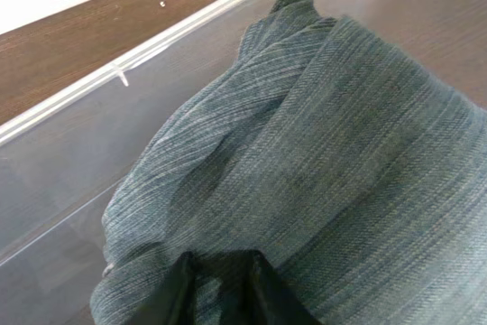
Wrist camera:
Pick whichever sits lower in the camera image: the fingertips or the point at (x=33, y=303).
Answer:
the point at (x=33, y=303)
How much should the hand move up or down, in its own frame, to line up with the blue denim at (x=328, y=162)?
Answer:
3.5 cm up
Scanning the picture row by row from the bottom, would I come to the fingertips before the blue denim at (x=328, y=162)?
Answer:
yes
